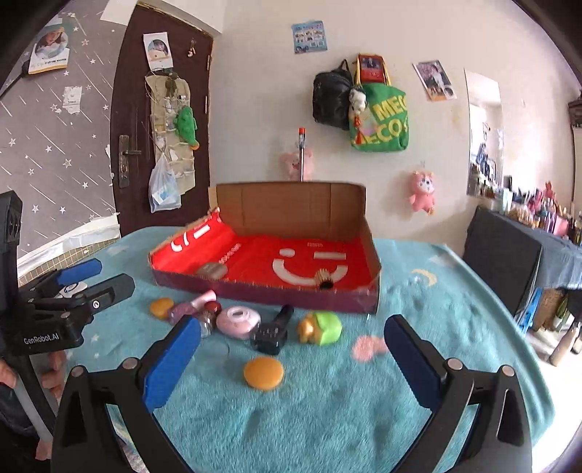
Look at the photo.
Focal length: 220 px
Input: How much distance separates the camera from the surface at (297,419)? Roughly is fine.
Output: About 15 centimeters
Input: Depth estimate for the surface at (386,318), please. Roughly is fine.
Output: About 27 centimeters
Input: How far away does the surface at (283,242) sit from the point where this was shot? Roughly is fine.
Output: About 51 centimeters
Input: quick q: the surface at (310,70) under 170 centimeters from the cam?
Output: Yep
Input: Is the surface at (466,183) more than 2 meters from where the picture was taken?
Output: Nope
